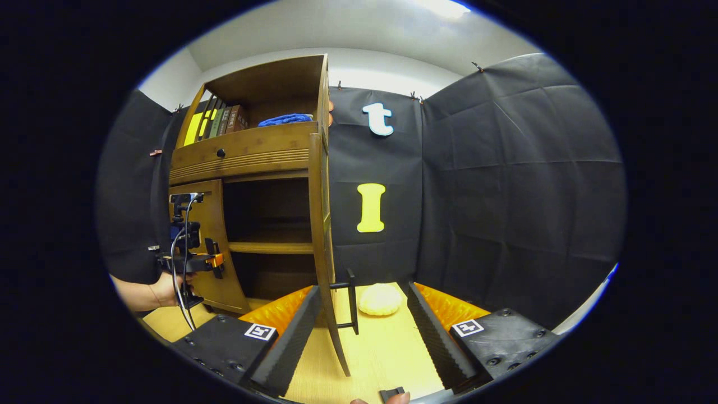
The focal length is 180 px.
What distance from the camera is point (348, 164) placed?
38.29 inches

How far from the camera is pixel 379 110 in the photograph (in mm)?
1043

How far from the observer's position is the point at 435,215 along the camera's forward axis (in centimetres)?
100.8

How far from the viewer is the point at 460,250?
806 mm

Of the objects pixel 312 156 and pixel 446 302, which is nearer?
pixel 446 302

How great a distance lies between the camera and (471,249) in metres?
0.738

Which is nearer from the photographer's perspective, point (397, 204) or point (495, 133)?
point (495, 133)

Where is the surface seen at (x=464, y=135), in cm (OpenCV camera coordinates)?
(56.6, -43.8, 79.3)

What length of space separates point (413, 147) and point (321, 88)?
837 mm

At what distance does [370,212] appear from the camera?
3.296ft

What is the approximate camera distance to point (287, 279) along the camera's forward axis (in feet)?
2.438

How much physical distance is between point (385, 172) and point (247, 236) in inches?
32.17

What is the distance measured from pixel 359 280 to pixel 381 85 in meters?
1.581

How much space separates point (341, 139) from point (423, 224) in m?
0.772

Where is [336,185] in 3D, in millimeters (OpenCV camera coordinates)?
(-128, -128, 950)

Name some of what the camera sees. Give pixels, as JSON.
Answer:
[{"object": "pale bench", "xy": [387, 348]}]

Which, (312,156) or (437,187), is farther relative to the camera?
(437,187)

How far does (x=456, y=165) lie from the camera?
34.00 inches
